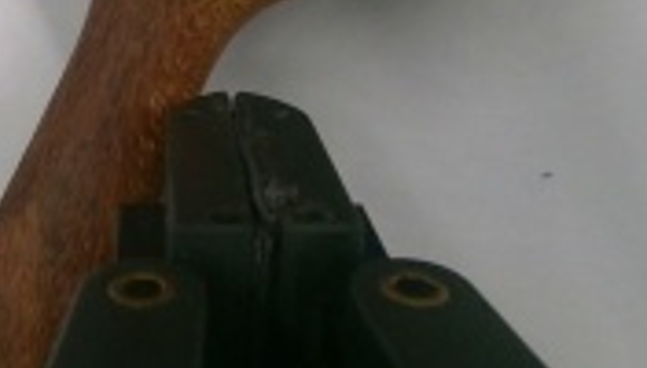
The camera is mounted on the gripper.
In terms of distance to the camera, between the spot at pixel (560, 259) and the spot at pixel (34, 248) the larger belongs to the spot at pixel (560, 259).
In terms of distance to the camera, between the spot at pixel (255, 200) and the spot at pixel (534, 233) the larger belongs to the spot at pixel (534, 233).
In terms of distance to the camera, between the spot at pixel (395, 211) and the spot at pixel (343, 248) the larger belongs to the spot at pixel (395, 211).
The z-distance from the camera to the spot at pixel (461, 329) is 3 inches.
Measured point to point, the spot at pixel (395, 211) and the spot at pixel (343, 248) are 2 inches apart.
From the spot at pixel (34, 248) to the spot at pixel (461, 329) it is 2 inches.
